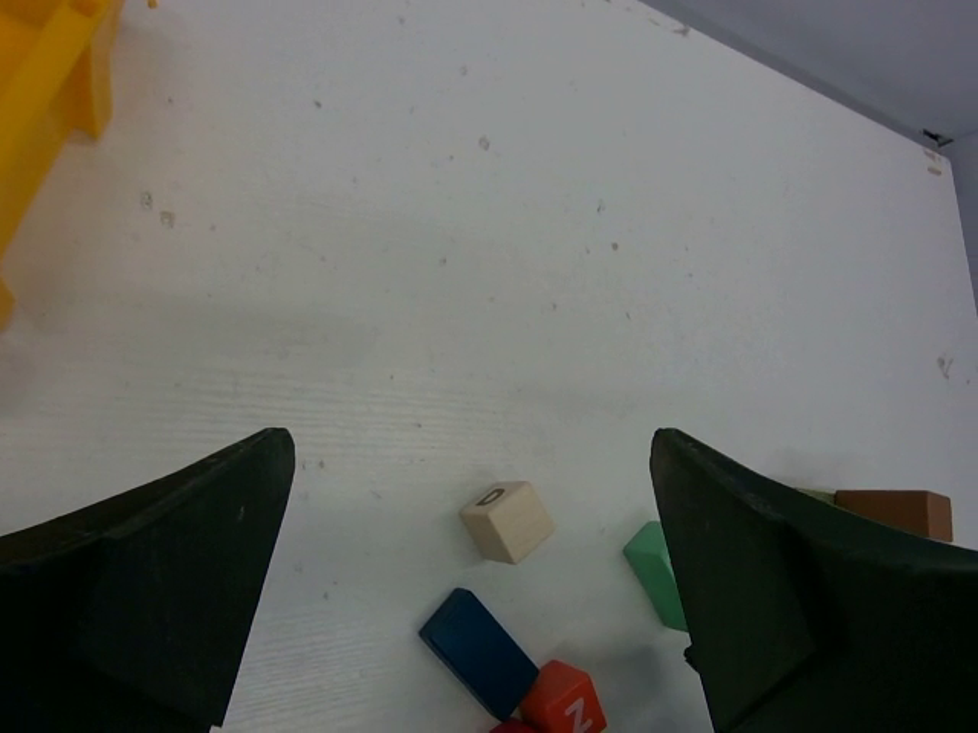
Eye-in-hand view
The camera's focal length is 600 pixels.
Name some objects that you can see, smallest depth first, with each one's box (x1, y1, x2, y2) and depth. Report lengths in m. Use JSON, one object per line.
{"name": "dark blue rectangular block", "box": [419, 588, 539, 721], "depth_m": 0.284}
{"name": "wooden cube block", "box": [520, 660, 607, 733], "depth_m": 0.285}
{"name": "wooden cube block", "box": [460, 481, 555, 563], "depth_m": 0.288}
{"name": "green block", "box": [623, 522, 688, 632], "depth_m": 0.343}
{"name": "wooden cube block", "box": [836, 490, 954, 542], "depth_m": 0.371}

